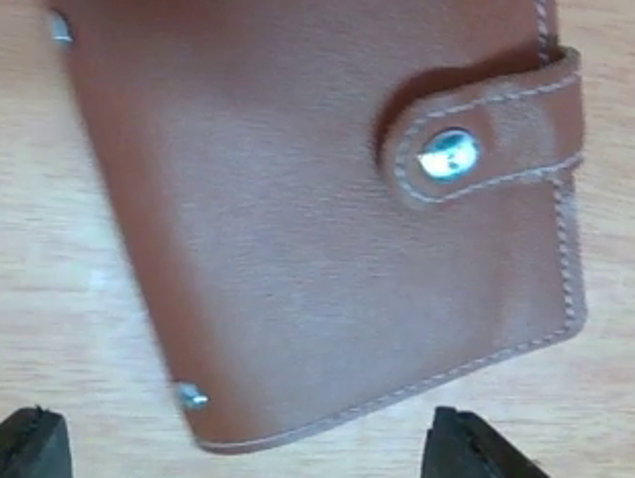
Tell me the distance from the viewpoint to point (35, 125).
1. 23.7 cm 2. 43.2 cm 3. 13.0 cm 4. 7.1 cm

3.

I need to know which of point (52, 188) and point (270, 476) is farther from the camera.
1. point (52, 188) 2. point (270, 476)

2.

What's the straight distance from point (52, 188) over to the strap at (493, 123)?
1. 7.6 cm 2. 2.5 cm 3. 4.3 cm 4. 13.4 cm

1.

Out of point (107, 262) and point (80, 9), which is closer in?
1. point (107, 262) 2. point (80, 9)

2.

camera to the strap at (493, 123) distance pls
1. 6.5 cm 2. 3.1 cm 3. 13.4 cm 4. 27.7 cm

3.

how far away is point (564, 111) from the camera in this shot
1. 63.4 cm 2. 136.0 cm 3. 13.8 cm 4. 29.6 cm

3.

